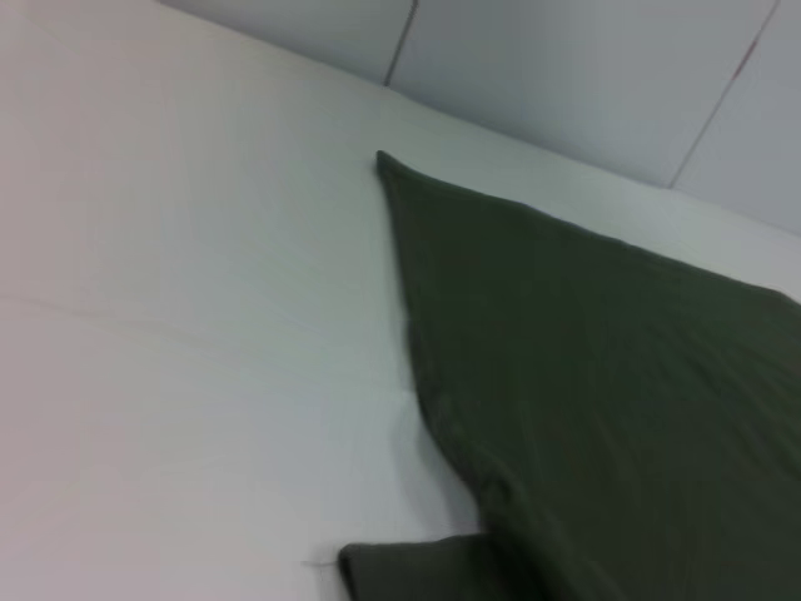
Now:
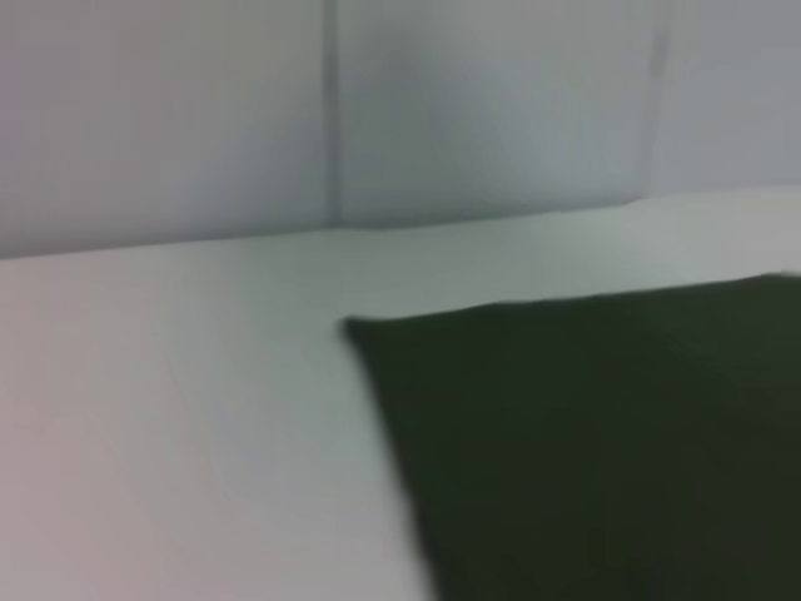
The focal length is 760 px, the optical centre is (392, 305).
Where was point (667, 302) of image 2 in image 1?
[678, 272]
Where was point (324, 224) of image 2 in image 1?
[381, 78]
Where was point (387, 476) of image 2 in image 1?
[387, 288]
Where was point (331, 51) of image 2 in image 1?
out of view
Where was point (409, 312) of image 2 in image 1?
[440, 180]
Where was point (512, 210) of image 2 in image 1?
[559, 145]
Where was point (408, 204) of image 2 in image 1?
[467, 95]
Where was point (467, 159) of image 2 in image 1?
[541, 75]
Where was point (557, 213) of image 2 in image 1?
[598, 167]
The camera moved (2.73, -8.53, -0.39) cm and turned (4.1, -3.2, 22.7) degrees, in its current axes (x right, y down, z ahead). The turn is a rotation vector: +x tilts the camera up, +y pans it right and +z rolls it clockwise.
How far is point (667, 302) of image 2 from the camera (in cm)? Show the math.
Match in image 1: (678, 272)
Lens distortion: small
With the camera's turn undone = (678, 272) rotated by (-4.1, 3.2, -22.7) degrees = (700, 207)
Shift in y = 207 - 302 = -95 px
Pixels from centre = 207 - 305 = -98 px
Depth = (focal length × move down - pixels from centre × move ahead) / shift = (760 × (-8.53) - (-98) × (-0.39)) / (-95) = (-6482.8 - 38.22) / (-95) = -6521.02 / (-95) = 68.6 cm
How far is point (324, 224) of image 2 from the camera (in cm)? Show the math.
Match in image 1: (381, 78)
Lens distortion: small
With the camera's turn undone = (381, 78) rotated by (-4.1, 3.2, -22.7) degrees = (348, 148)
Shift in y = 148 - 224 = -76 px
Pixels from centre = 148 - 305 = -157 px
Depth = (focal length × move down - pixels from centre × move ahead) / shift = (760 × (-8.53) - (-157) × (-0.39)) / (-76) = (-6482.8 - 61.23) / (-76) = -6544.03 / (-76) = 86.1 cm
